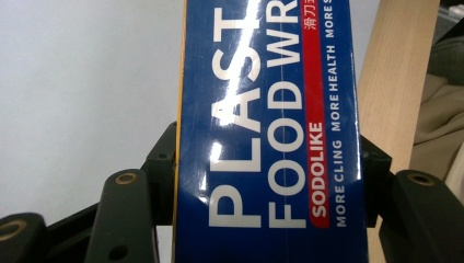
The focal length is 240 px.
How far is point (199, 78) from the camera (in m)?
0.082
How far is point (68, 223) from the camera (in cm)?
6.5
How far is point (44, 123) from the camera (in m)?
0.186
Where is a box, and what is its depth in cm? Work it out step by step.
Position in the image: (268, 110)
Edges: (177, 131), (358, 131)
Apparent size = 358 − 177 = 181 px
Actual size ≈ 5.8 cm
Depth = focal length × actual size ÷ apparent size = 240 × 5.8 ÷ 181 = 7.7 cm
